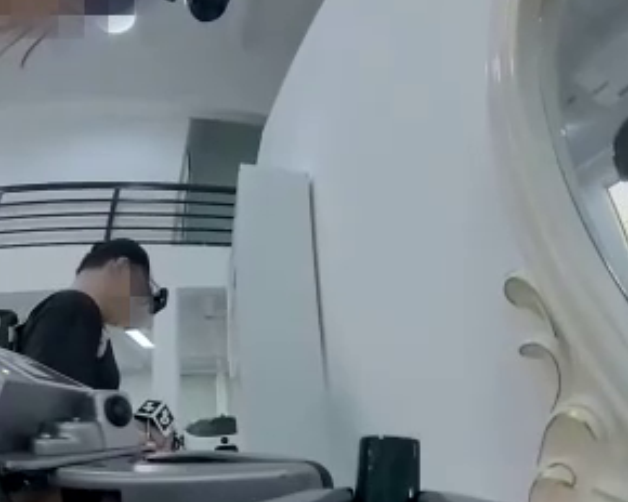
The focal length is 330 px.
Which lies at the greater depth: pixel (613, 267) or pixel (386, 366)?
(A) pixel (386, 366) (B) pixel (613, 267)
A
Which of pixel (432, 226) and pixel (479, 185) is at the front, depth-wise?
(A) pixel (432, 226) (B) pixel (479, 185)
B
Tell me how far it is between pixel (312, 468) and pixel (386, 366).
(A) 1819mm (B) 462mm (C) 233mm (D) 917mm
B
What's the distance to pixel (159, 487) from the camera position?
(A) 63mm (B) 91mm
B
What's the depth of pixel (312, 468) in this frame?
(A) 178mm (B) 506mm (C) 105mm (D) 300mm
C
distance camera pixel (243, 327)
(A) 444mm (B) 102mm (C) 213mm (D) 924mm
D
